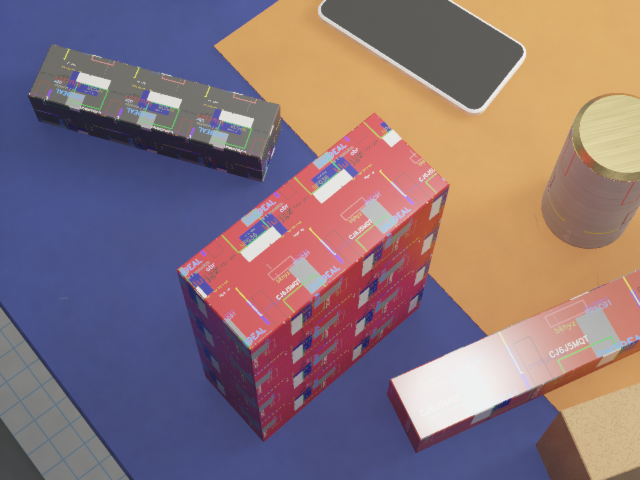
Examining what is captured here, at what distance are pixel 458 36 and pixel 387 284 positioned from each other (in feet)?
0.932

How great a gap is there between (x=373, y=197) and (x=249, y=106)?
23.8cm

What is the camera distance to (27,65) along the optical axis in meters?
0.948

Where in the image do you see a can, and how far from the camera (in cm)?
[596,174], 78.4 cm

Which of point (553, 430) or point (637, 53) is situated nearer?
point (553, 430)

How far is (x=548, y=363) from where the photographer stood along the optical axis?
81.4cm

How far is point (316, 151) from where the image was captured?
919 mm

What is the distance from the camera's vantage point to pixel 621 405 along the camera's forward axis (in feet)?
2.456

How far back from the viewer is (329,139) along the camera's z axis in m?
0.923

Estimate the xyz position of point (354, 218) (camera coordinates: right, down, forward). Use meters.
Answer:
(0.019, -0.012, 0.673)

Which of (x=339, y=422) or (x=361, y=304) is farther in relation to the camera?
(x=339, y=422)

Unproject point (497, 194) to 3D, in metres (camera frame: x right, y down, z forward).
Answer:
(0.134, -0.034, 0.906)

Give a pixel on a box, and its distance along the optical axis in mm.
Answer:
(156, 112), 886 mm

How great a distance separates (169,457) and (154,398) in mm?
44

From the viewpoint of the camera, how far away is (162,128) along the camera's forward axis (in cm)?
88.1

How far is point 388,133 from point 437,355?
0.726 feet

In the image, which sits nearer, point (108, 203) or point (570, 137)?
point (570, 137)

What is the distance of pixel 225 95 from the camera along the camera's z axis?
0.892m

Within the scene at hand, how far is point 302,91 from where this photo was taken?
940mm
